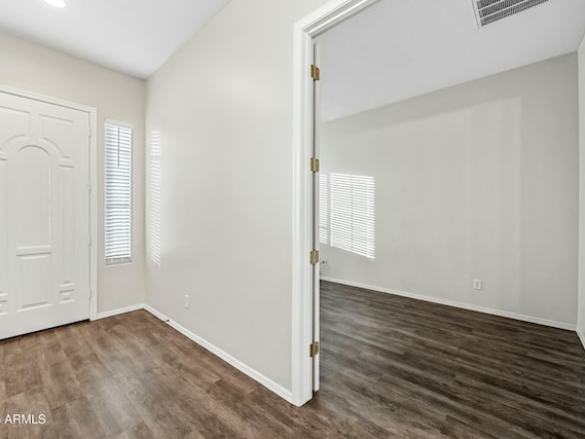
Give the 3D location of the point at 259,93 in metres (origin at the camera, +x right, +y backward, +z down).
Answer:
(-0.25, -2.19, -0.96)

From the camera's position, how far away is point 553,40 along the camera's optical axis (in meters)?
2.77

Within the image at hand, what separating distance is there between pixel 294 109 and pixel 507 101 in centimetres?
305

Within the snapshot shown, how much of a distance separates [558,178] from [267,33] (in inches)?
133

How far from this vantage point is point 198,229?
2.87m

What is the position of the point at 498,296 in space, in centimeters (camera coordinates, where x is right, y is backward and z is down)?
(256, -349, 96)

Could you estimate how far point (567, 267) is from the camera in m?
3.05

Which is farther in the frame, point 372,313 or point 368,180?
point 368,180

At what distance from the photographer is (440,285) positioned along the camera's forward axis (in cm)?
398

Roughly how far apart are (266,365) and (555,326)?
326cm

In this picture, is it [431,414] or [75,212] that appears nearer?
[431,414]

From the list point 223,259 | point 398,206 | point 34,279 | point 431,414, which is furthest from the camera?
point 398,206

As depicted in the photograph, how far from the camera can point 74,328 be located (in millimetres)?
3217

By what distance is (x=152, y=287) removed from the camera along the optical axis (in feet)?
12.2

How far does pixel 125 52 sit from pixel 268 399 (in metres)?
3.72

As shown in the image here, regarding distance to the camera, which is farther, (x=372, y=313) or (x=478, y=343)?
(x=372, y=313)

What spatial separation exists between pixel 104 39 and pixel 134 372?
10.5 feet

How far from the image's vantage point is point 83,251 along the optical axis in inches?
133

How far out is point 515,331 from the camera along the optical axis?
3.00m

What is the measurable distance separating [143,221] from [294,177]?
282cm

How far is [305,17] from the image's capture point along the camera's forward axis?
1.83 m

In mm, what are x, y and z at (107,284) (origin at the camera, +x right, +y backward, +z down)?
(-2258, -3581, 791)

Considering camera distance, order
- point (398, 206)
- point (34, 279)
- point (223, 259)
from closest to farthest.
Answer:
point (223, 259) → point (34, 279) → point (398, 206)
